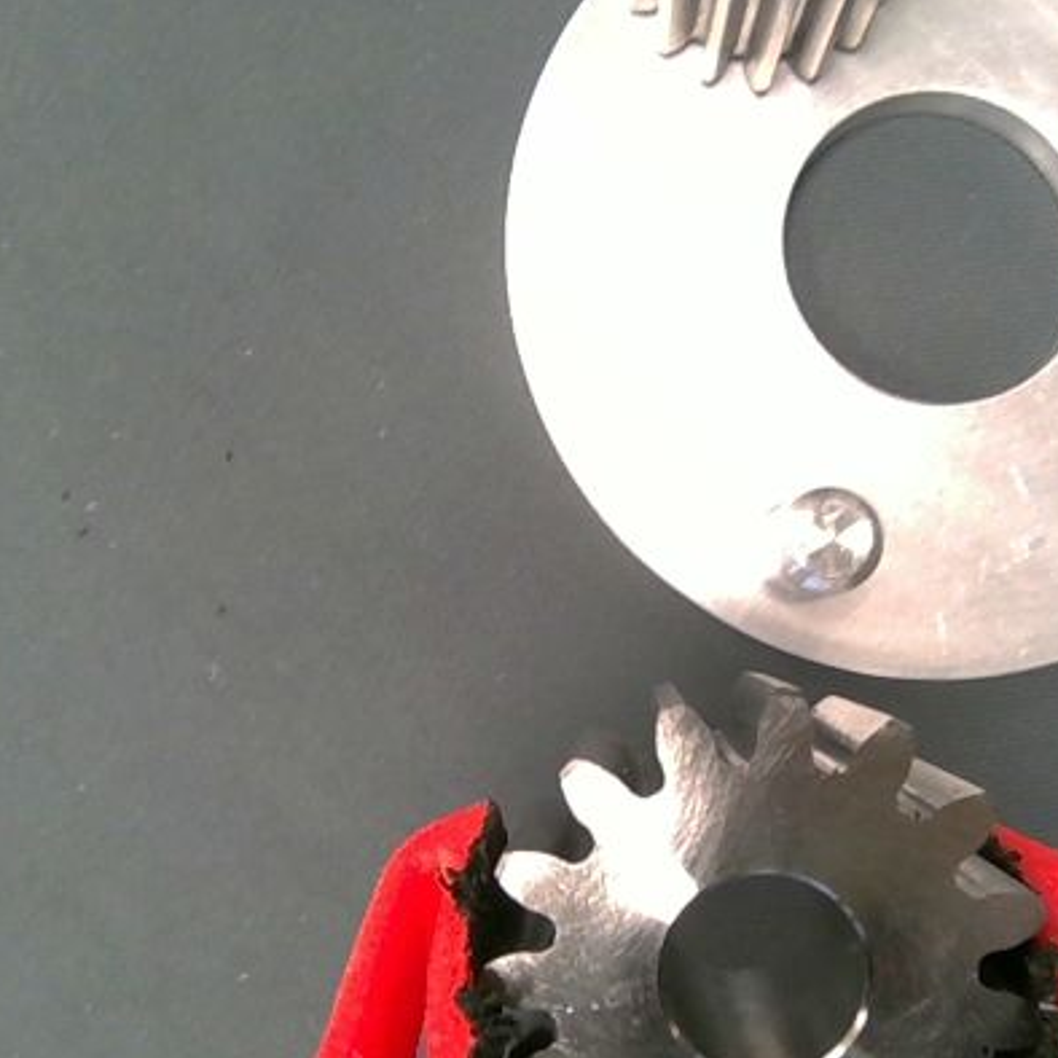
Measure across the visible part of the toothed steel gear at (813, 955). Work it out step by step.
True size ≈ 3.5 cm
Edges: (506, 955), (984, 955)
Size in pixels = 984 - 506 = 478 px
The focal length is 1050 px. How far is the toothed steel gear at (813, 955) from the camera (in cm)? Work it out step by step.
Distance from the camera = focal length · true size / size in pixels = 1050 · 3.5 / 478 = 7.7 cm
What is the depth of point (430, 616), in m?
0.165
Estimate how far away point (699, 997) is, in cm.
7.6
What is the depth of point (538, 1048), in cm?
7.7
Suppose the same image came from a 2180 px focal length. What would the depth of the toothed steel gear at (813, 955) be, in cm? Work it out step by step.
Distance from the camera = focal length · true size / size in pixels = 2180 · 3.5 / 478 = 16.0 cm
